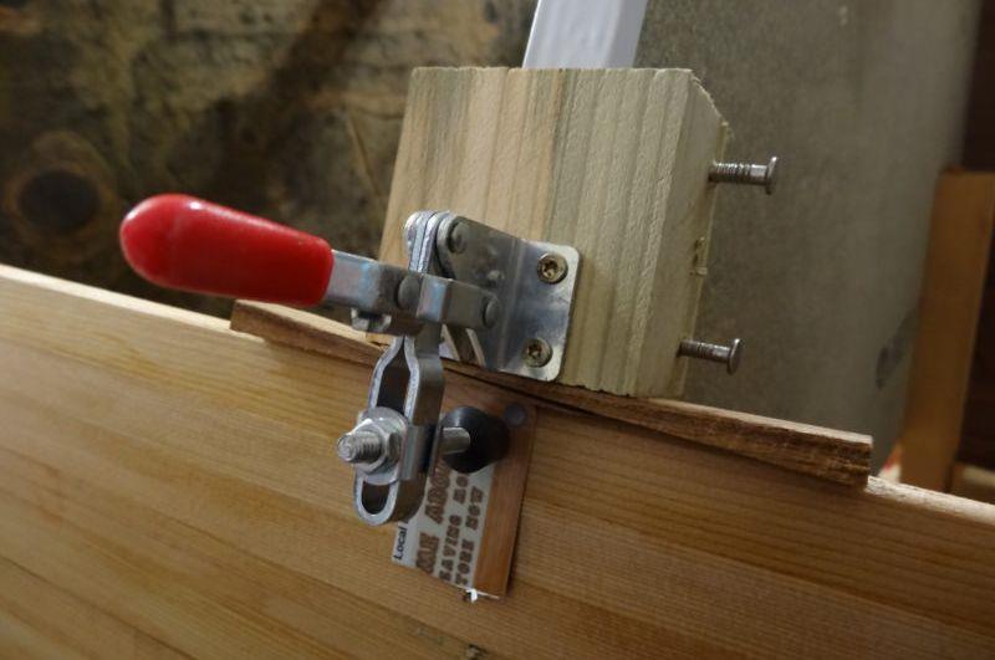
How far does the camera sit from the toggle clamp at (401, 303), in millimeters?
about 260 millimeters
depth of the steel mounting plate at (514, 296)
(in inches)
about 12.0 inches
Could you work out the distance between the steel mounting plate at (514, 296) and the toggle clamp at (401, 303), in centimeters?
about 5.4 centimeters
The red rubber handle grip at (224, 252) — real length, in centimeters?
about 4.5 centimeters
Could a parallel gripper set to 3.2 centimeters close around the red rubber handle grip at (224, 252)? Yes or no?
yes
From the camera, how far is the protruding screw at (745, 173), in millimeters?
about 311 millimeters
